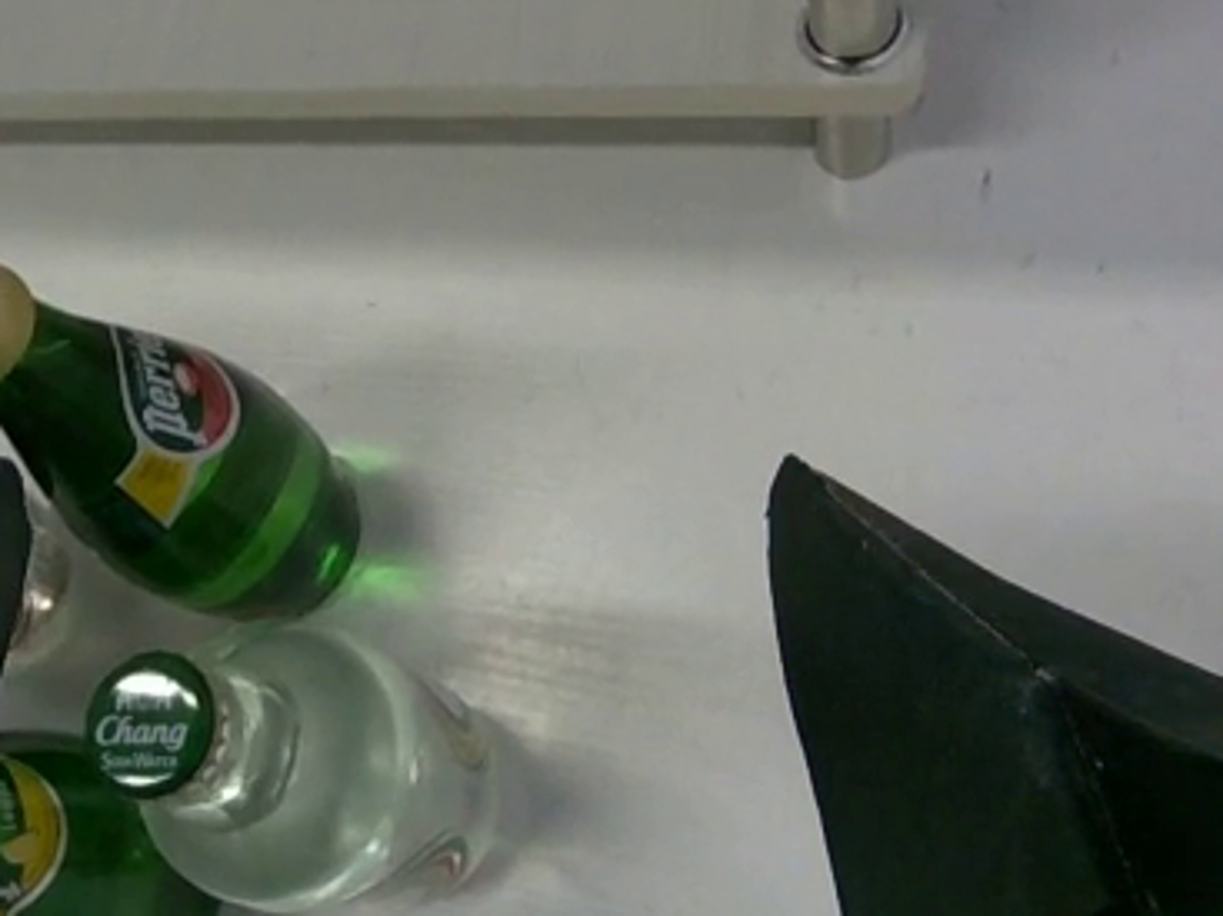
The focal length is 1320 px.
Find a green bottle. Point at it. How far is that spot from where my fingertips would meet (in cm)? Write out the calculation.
Where the fingertips would meet: pixel (390, 499), depth ≈ 14.9 cm
Green bottle: pixel (191, 477), depth ≈ 33.1 cm
Ahead = object depth - fingertip depth = 33.1 - 14.9 = 18.2 cm
Right of the fingertips ≈ -5.7 cm
Down from the fingertips ≈ 1.7 cm
Distance = sqrt(ahead^2 + right^2 + down^2) = sqrt(18.2^2 + (-5.7)^2 + 1.7^2) = 19.1 cm
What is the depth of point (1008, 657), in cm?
8.8
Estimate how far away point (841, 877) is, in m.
0.121
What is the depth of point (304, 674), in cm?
27.7
